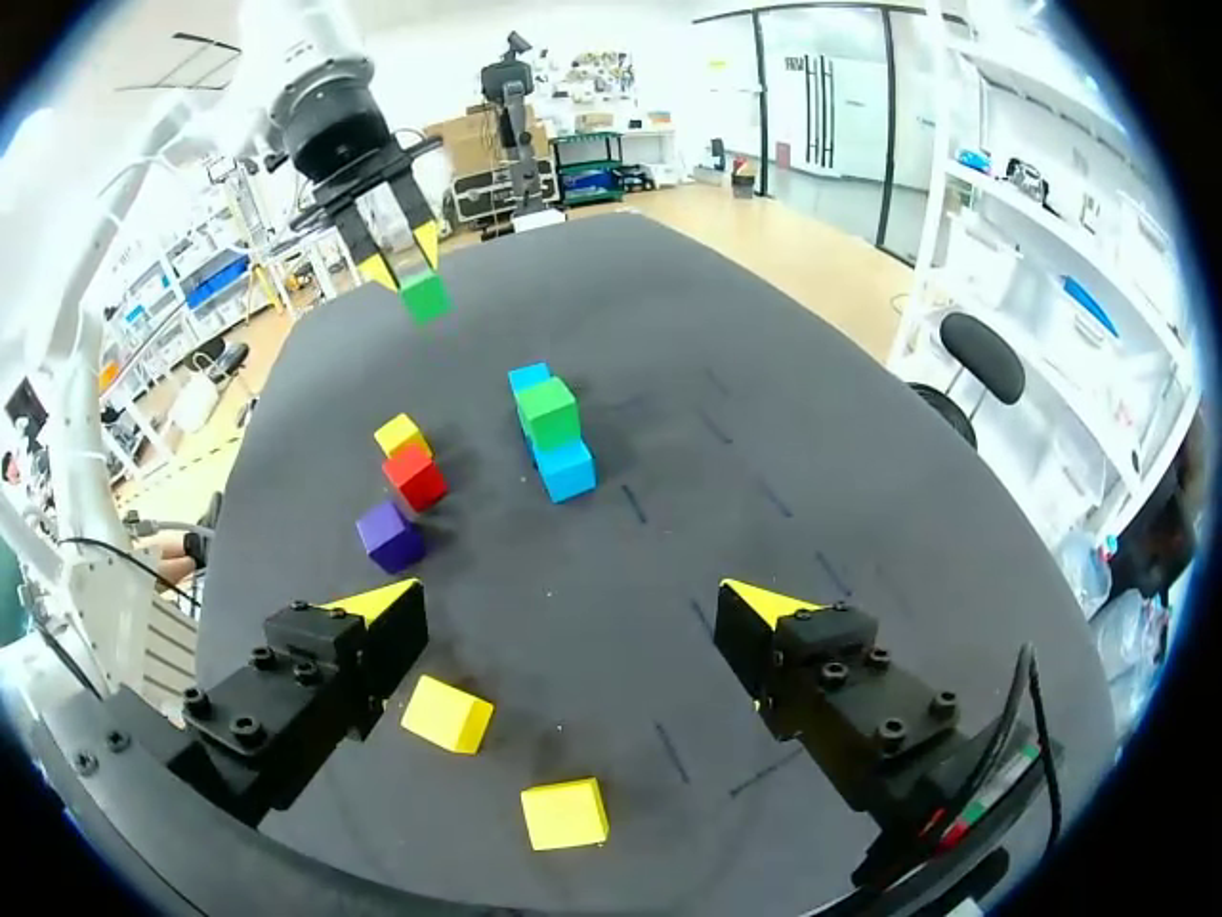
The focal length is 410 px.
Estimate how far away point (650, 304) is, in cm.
42.1
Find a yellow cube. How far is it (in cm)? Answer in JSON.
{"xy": [443, 715], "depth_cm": 14.4}
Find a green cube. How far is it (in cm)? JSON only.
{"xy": [548, 419], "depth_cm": 23.4}
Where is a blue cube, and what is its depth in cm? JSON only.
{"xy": [566, 469], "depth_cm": 24.1}
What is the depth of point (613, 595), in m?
0.21
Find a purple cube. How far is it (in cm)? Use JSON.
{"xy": [392, 543], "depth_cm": 21.8}
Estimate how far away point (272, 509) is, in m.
0.28
